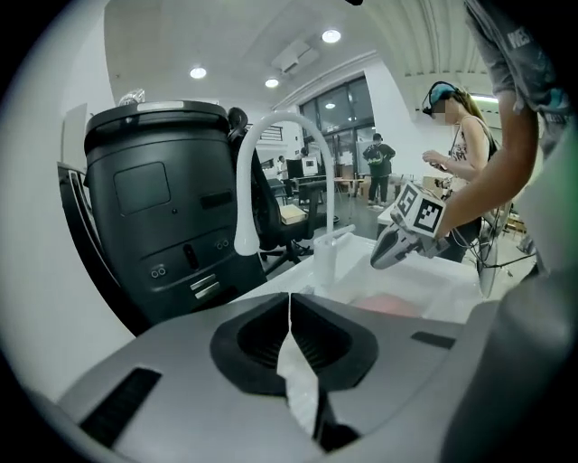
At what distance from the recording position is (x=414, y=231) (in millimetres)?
214

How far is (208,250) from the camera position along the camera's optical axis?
427 mm

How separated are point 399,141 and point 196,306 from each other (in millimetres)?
5163

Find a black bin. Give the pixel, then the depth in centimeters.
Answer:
(172, 199), 32.1 centimeters

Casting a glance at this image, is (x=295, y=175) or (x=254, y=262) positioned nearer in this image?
(x=254, y=262)

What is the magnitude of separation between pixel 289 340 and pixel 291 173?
3360 mm

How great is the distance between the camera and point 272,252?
125.1 centimetres

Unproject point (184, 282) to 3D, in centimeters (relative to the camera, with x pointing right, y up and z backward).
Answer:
(-34.4, -18.1, -36.9)

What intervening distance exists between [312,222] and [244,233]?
0.705 meters

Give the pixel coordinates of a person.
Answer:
(461, 153)

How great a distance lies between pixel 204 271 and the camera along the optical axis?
1.383 ft

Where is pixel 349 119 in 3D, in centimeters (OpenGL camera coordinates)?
(220.8, 394.4, -392.8)

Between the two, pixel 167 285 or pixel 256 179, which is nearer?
pixel 167 285

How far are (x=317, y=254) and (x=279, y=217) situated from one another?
0.479m

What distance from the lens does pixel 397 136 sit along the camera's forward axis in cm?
285.4

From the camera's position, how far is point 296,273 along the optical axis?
1.144 ft

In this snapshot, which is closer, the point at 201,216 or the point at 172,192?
the point at 172,192

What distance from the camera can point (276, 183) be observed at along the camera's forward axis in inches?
122.24

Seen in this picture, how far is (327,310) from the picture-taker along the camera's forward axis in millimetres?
76
